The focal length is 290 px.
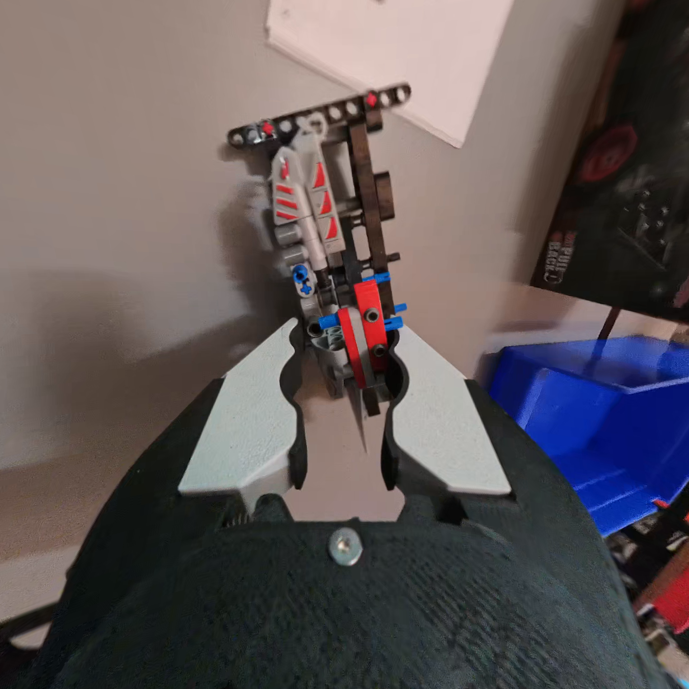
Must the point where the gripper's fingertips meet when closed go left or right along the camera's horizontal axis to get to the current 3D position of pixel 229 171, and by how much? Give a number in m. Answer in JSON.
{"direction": "left", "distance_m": 0.061}

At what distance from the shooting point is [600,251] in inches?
8.46

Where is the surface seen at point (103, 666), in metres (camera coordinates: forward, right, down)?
(0.038, -0.032, 0.042)

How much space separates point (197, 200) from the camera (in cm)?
15.3

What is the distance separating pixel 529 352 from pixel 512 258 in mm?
90

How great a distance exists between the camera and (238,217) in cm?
16.2

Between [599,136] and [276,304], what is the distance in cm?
26.2

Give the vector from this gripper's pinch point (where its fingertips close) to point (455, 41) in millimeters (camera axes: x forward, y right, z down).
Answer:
(13, 64, -159)

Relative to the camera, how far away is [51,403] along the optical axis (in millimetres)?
166

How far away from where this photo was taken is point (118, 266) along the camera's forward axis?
0.152 m

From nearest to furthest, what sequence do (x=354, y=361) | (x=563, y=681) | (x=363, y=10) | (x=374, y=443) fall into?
(x=563, y=681) < (x=354, y=361) < (x=363, y=10) < (x=374, y=443)

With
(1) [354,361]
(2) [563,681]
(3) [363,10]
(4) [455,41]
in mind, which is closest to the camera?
(2) [563,681]

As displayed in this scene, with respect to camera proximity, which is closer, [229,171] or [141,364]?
[229,171]

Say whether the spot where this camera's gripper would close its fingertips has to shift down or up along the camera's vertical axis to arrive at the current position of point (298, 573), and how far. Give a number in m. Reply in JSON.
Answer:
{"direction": "down", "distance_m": 0.051}

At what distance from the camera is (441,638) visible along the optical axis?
0.040 metres

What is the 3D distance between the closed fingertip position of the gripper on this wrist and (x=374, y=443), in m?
0.170

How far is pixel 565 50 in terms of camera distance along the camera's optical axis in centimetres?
19.1

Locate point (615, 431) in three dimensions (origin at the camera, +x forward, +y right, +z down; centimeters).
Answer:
(42.3, 39.7, 12.7)

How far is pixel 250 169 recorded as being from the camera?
0.155 meters

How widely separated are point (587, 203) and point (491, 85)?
0.373ft

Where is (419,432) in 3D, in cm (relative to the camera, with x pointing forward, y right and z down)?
(7.5, 1.9, 2.3)

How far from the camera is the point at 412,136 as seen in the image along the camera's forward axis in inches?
7.04

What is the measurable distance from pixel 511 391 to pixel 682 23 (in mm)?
255

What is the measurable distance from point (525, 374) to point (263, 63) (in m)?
0.280

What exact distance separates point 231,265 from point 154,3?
0.356ft

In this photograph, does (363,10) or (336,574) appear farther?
(363,10)

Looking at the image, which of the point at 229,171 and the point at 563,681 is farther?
the point at 229,171
